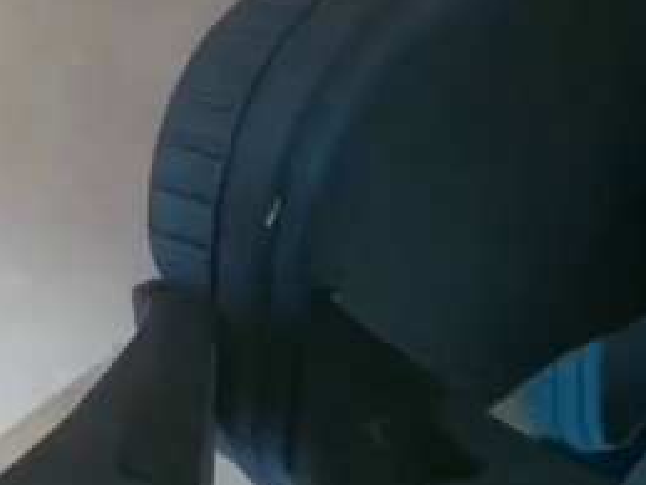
At what distance from the camera does the surface at (341, 424) appear? (Unit: inches) No need to be exact.
Answer:
3 inches.
Compared to the surface at (356, 75), how much farther from the lens is the surface at (145, 46)? (Unit: inches) No need to be exact.
Answer:
2 inches.
Who's closer to the camera, the surface at (95, 359) or the surface at (155, 322)?
Answer:
The surface at (155, 322).
does the surface at (145, 110) sit closer to the lens than the surface at (242, 95) does
Answer:
No.
how far apart the surface at (356, 75) and the surface at (95, 359)
(Unit: inches) No need to be exact.
Answer:
4 inches.
Distance from the surface at (155, 322) to the surface at (341, 424)? (Unit: inches) No need to be exact.
Answer:
1 inch.
